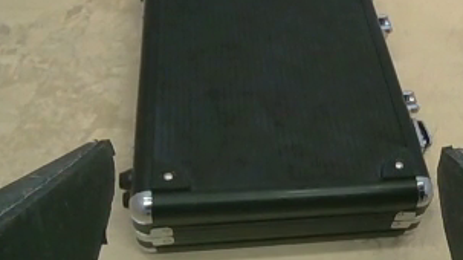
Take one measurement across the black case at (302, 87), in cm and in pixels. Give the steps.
Physical span ~ 19.8 cm
Edge pixels: (140, 98), (397, 81)
Apparent span = sqrt((397 - 140)**2 + (98 - 81)**2) = 258 px
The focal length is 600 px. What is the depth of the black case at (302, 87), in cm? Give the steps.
Distance from the camera = focal length * physical span / apparent span = 600 * 19.8 / 258 = 46.0 cm
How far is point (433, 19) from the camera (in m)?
0.633
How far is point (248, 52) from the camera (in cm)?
48.0
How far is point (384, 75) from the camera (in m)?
0.480
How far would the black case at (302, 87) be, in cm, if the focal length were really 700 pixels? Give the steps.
Distance from the camera = focal length * physical span / apparent span = 700 * 19.8 / 258 = 53.7 cm
